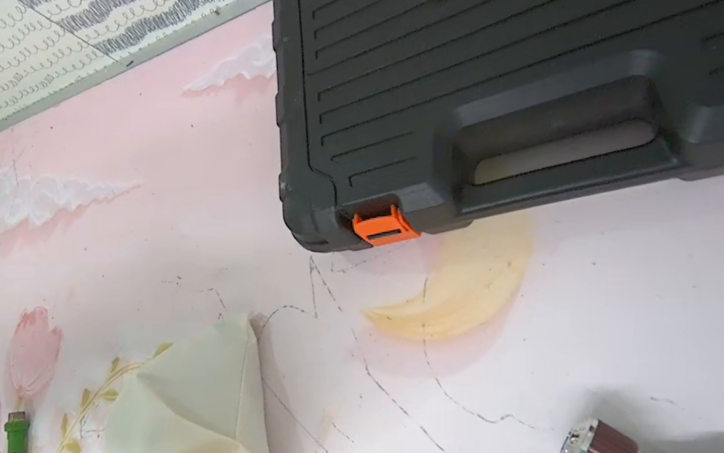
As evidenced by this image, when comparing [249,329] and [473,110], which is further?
[249,329]

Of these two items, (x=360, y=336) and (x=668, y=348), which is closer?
(x=668, y=348)

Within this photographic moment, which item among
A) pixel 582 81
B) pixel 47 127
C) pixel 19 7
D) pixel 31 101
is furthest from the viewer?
pixel 31 101

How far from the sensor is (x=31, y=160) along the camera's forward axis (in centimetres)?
69.9

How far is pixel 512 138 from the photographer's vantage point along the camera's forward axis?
1.250 ft

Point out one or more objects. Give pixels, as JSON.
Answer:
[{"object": "sack", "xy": [202, 403]}]

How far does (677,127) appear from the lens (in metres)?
0.316

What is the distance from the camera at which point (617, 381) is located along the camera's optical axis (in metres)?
0.363

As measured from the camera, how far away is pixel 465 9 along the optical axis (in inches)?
14.62

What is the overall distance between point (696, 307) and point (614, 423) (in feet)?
0.259

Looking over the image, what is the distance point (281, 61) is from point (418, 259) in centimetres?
18.4

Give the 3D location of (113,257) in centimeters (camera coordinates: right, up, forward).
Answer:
(-29.5, -3.4, 57.7)

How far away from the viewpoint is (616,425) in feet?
1.175

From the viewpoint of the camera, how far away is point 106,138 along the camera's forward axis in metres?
0.630

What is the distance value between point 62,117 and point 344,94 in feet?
1.671

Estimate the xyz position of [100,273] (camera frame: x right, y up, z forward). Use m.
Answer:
(-0.315, -0.052, 0.581)

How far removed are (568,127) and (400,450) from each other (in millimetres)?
237

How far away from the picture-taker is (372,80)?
387 mm
